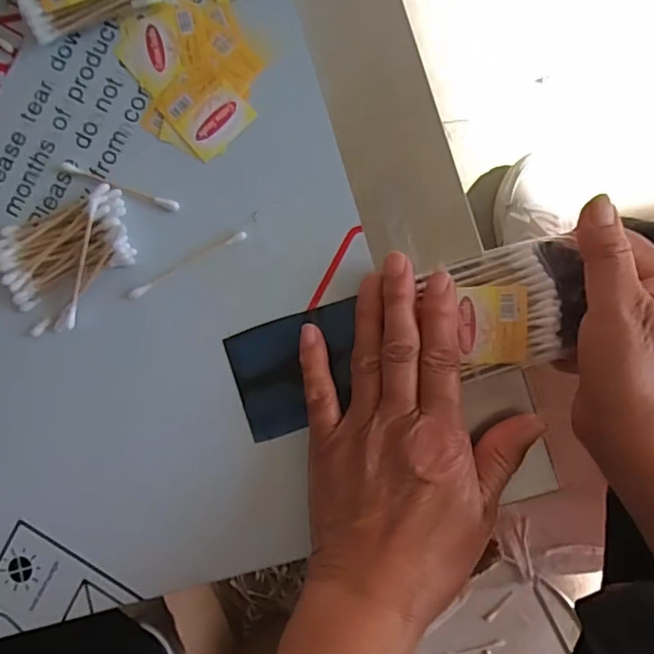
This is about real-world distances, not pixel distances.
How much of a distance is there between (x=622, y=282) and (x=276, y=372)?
0.579ft

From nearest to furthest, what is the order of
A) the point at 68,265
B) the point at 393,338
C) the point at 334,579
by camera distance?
1. the point at 334,579
2. the point at 393,338
3. the point at 68,265

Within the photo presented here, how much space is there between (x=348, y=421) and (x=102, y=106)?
227 millimetres

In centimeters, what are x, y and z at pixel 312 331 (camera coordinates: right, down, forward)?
(-0.8, 0.2, 30.6)

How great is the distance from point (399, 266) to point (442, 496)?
0.112 m

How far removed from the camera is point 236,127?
32.7cm

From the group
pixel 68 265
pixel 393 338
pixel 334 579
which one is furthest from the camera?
pixel 68 265

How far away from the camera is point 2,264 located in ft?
1.064

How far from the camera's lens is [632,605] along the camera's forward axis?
238mm

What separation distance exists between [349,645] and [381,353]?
0.130 metres

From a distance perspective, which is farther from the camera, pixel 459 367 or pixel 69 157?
pixel 69 157

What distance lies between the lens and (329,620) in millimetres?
247

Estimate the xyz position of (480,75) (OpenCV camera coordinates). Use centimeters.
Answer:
(20.2, -33.0, 76.8)

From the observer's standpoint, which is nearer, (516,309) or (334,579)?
(334,579)

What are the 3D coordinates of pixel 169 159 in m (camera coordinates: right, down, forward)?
(-0.088, -0.094, 0.329)

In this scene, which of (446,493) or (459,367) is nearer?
(446,493)

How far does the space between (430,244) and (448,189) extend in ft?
0.101

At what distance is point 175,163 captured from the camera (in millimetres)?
328

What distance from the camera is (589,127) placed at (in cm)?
75.7

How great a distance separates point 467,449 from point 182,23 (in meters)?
0.279

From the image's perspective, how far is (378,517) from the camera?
0.874ft

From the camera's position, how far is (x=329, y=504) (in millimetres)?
282

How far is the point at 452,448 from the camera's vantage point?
0.272 metres
